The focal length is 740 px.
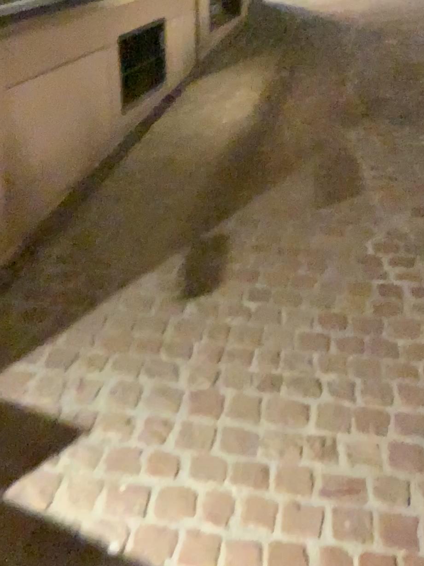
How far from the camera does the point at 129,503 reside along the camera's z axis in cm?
158

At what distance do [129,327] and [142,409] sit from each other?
14.6 inches

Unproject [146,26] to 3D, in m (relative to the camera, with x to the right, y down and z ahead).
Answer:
(-0.32, -1.26, 3.66)

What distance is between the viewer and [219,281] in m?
2.40

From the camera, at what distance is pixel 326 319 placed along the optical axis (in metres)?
2.21

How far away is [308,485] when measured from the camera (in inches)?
64.5

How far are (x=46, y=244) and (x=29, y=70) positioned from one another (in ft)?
1.91

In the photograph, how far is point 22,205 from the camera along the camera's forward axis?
8.42 feet

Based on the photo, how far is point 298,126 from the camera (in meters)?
3.74

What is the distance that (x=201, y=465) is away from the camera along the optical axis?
5.54ft

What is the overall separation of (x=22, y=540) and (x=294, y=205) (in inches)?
71.2

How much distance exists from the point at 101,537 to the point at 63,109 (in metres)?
1.79

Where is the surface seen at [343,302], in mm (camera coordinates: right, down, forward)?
(412, 61, 2298)

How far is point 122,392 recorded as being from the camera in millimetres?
1909

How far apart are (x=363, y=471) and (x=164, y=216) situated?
1.44 m

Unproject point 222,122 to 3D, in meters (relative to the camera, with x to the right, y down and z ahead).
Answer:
(0.05, -0.81, 3.76)

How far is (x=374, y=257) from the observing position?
2.56m
